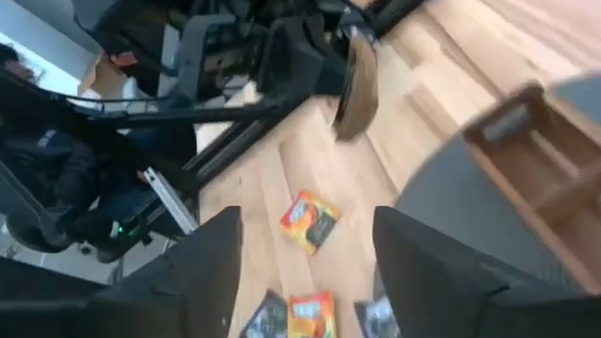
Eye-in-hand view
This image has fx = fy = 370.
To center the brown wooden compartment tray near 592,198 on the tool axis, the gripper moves 0.231 m to the right and 0.071 m down.
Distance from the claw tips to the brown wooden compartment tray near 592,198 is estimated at 0.289 m.
